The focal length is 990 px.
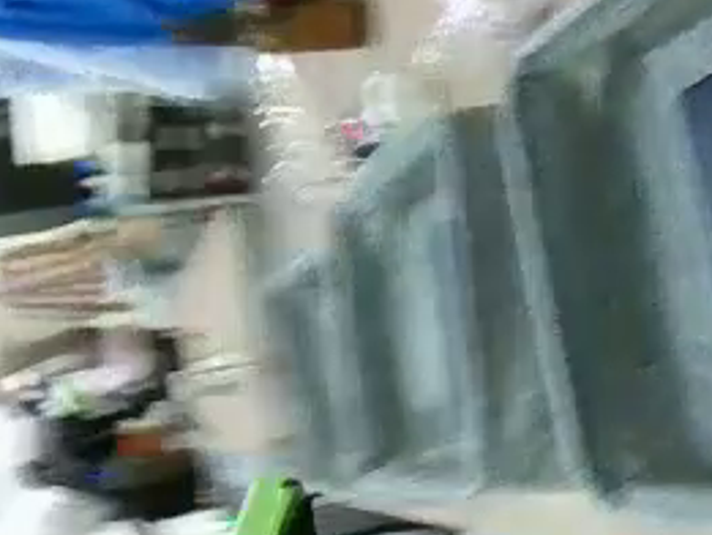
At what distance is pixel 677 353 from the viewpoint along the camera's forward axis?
0.47 metres

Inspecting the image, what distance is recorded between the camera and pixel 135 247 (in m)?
5.00

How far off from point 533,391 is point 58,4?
3.438ft

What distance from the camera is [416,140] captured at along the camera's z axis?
61.1 cm

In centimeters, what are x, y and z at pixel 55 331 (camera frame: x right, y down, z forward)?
(-154.9, 33.2, 493.3)

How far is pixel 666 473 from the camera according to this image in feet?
1.48

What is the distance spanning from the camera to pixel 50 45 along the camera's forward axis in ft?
4.46

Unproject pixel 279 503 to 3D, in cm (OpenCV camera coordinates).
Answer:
(-1.1, 3.1, 13.0)

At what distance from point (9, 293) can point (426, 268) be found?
14.552 feet

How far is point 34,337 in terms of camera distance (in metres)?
4.91

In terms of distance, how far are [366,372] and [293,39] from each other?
1.158 ft

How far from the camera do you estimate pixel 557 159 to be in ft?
1.55

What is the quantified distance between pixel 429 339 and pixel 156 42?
2.598ft

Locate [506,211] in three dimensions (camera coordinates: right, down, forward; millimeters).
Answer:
(81, -30, 529)

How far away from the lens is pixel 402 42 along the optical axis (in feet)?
2.78

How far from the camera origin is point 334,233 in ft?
2.60
